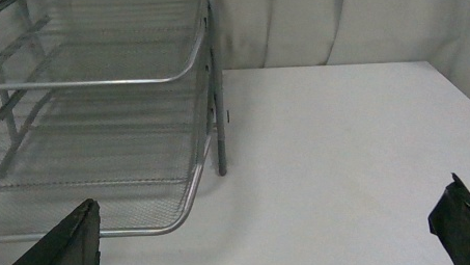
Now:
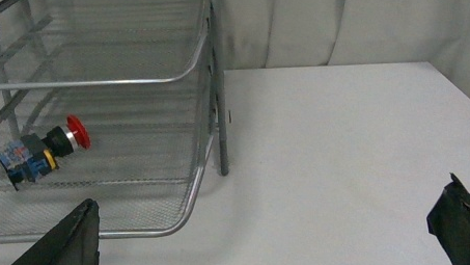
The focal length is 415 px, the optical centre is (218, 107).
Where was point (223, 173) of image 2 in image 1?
[221, 173]
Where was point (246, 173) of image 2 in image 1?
[244, 172]
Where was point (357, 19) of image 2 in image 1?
[355, 18]
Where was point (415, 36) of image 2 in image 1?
[413, 36]
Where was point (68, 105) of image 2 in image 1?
[67, 105]
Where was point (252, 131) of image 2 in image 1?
[251, 131]
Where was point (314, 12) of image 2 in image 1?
[313, 12]
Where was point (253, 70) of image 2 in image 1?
[252, 69]
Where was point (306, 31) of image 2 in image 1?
[304, 31]
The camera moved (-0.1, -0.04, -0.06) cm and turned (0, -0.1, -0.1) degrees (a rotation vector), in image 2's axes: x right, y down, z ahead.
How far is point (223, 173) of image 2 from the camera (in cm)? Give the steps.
Same point in image 1: (221, 173)
Lens distortion: small
Corrected for the turn = (221, 173) rotated by (0, 0.1, 0.1) degrees = (222, 173)
Parallax in x = 222 - 223 = -1 px, too small to triangulate
Depth: about 51.3 cm
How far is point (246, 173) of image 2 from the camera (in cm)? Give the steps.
Same point in image 1: (244, 172)
Lens distortion: small
Corrected for the turn = (244, 172) rotated by (0, 0.1, 0.1) degrees = (245, 172)
Parallax in x = 245 - 246 = -1 px, too small to triangulate
Depth: about 51.6 cm
